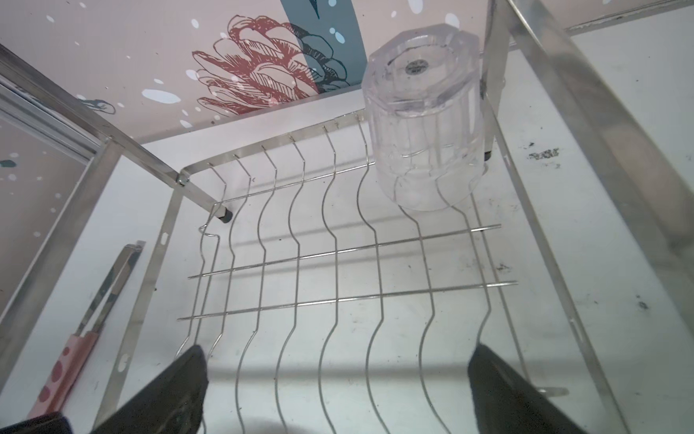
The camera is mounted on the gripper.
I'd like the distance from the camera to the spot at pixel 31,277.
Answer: 17.2 centimeters
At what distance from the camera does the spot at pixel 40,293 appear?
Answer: 17.2 centimeters
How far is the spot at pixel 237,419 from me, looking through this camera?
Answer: 24.1 centimeters
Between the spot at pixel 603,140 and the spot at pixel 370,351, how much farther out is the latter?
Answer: 13.5 centimeters
